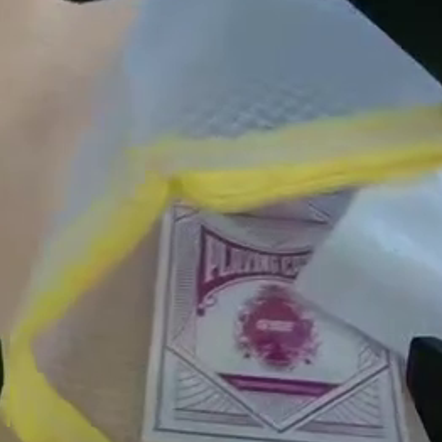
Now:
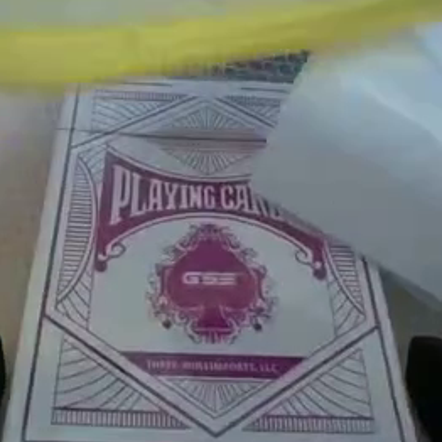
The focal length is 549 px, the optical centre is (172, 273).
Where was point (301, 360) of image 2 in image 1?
[337, 385]
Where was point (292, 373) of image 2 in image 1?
[330, 394]
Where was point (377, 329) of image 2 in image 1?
[387, 368]
